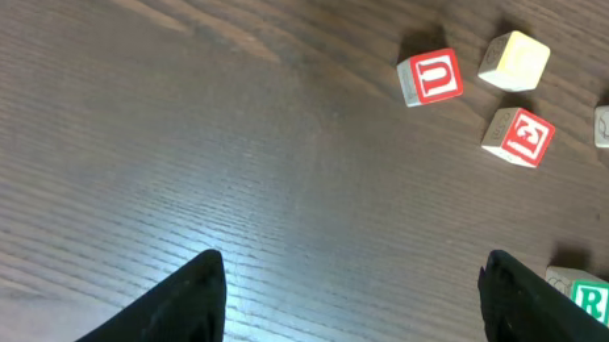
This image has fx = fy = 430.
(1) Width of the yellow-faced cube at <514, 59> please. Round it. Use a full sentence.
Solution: The yellow-faced cube at <514, 59> is roughly 4 centimetres across.
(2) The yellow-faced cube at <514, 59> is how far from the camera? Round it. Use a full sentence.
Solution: From the lens, the yellow-faced cube at <514, 59> is about 27 centimetres away.
